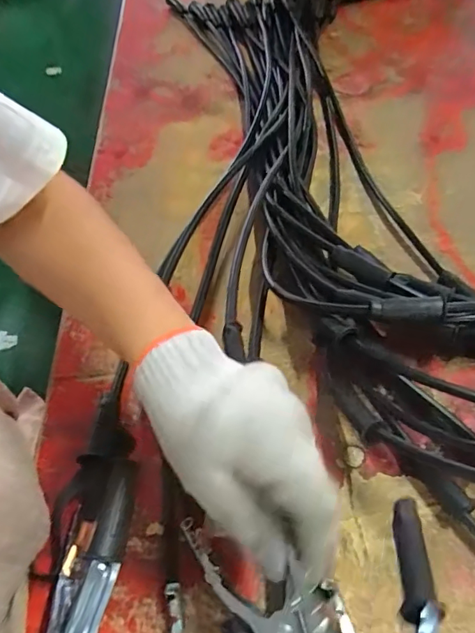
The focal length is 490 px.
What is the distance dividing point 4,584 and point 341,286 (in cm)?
32.6

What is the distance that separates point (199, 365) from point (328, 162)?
1.514ft

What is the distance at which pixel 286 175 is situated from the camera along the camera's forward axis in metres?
0.560

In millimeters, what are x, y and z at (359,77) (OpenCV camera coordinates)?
(196, -375, 756)

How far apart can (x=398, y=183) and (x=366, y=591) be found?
47.1 cm

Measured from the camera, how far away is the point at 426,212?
560 mm

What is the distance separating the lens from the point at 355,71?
2.591 feet

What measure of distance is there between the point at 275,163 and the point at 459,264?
0.240 metres

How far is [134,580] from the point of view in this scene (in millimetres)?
342

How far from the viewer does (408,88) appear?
2.482 feet

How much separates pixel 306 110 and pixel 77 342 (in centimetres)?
43.7

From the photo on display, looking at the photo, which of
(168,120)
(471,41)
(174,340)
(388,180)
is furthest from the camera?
(471,41)

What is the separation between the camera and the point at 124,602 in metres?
0.334

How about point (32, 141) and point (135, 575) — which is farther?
point (135, 575)

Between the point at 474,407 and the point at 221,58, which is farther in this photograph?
the point at 221,58

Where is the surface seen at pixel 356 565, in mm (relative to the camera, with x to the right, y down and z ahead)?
(85, 176, 332)

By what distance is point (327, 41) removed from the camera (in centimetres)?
82.3

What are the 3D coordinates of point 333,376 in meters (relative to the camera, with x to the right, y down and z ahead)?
(0.080, 0.049, 0.390)

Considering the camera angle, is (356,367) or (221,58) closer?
(356,367)

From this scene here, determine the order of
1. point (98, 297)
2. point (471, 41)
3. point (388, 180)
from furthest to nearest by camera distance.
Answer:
point (471, 41) > point (388, 180) > point (98, 297)

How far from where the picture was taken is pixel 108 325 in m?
0.313

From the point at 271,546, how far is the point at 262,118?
1.907 ft

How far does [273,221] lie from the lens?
511 mm
